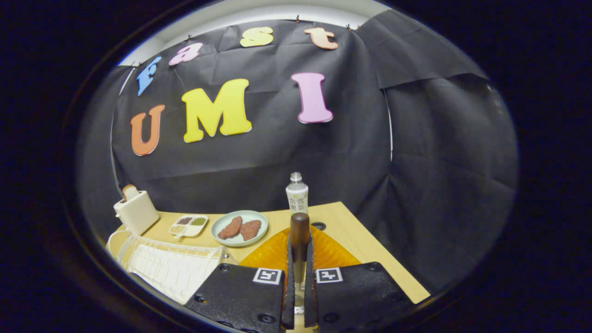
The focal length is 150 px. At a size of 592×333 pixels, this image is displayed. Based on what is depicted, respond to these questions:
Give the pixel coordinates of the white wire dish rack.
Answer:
(169, 268)

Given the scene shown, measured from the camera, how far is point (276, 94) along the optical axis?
1.866 ft

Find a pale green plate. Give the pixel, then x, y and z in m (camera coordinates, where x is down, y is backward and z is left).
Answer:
[221,223], at (0.221, -0.457, 0.289)

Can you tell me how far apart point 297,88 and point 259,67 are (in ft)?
0.767

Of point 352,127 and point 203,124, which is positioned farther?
point 352,127

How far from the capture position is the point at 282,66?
0.534m

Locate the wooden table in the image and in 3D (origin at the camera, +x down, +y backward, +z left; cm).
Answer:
[370, 249], at (23.3, -29.6, -17.8)

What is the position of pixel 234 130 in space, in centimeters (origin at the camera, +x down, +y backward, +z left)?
(-19.8, -57.5, 28.4)

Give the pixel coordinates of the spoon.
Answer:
(299, 229)

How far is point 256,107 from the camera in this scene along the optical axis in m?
0.569

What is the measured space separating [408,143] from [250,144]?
0.720 metres

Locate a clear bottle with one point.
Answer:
(296, 194)

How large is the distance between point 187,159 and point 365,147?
0.862 meters

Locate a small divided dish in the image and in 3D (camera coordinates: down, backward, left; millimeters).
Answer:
(188, 225), at (247, -417, 434)

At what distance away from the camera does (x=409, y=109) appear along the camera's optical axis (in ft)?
1.607

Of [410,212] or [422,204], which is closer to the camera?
[422,204]

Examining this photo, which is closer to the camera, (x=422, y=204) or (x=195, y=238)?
(x=195, y=238)

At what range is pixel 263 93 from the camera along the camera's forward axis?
1.832 feet

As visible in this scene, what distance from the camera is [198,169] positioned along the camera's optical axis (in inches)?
22.47

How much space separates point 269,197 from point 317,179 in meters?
0.243

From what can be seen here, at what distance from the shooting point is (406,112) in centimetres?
51.3

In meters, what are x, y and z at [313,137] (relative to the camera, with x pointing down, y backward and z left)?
(-0.165, -0.642, -0.059)

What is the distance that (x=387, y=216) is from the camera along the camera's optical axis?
2.368ft
